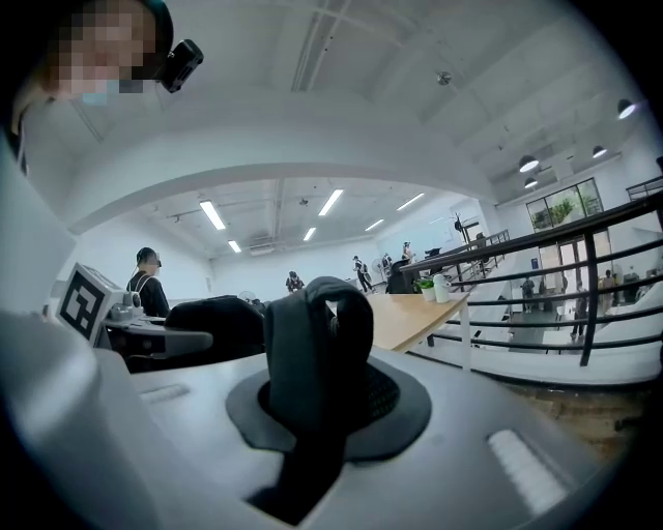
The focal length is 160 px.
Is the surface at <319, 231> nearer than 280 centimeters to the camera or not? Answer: no
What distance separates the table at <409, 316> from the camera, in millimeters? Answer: 891 millimeters
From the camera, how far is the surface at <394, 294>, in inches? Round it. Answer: 63 inches
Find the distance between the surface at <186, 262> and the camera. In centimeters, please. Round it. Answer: 384 centimeters
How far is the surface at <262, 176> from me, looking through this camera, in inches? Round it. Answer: 51 inches
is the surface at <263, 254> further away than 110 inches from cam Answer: yes
